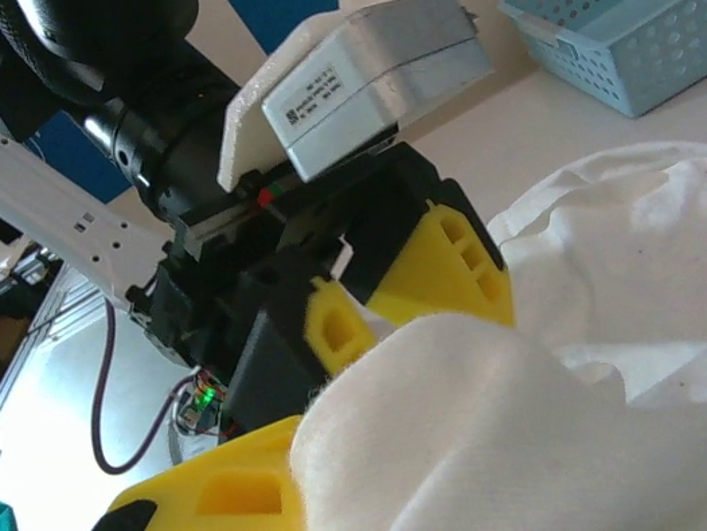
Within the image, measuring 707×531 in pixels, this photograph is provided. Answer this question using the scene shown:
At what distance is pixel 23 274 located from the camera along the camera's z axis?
117.7 centimetres

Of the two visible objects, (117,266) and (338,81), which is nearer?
(338,81)

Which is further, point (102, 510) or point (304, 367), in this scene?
point (102, 510)

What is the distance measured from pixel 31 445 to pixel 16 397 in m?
0.158

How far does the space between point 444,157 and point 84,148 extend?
1.528 ft

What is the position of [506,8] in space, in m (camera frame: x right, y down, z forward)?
(0.157, -0.266, 0.547)

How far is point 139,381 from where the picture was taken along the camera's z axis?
61.5 cm

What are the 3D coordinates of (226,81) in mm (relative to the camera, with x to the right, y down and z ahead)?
(-48, -70, 195)

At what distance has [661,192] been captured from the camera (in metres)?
0.395

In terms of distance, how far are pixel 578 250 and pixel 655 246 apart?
5.0 cm

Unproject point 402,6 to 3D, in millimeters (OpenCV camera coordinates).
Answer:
(11, -56, 113)

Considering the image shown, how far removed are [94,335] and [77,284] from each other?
248mm

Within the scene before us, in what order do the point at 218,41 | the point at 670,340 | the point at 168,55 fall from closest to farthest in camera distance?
the point at 168,55 → the point at 670,340 → the point at 218,41

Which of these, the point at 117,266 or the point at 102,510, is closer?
the point at 117,266

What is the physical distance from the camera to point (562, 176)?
0.453 meters

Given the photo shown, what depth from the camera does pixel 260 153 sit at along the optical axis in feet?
0.512

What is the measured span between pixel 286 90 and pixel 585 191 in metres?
0.367

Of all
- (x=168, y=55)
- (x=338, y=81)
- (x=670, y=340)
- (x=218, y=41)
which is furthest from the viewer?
(x=218, y=41)

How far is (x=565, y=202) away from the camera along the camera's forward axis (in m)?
0.440

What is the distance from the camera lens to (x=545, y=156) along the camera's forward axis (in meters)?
0.491

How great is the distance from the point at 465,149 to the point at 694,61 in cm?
20.8

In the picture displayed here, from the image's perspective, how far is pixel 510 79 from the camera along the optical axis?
2.018ft

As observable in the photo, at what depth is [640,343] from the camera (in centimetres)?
33.1
